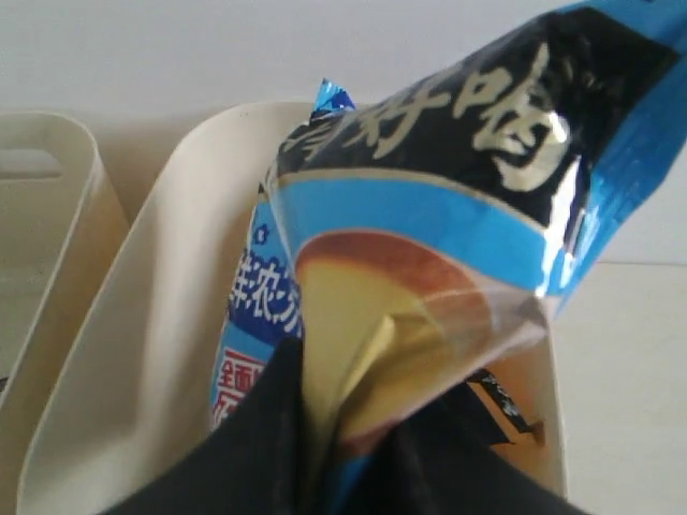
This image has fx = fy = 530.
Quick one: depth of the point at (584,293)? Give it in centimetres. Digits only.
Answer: 37.0
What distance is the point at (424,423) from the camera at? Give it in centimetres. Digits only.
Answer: 8.0
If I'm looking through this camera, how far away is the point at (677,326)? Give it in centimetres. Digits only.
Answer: 35.1
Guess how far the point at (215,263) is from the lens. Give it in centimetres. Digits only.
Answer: 30.7
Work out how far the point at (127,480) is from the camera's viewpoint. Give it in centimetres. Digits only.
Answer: 22.0
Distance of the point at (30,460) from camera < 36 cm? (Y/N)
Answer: Y
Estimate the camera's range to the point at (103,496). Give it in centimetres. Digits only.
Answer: 20.3
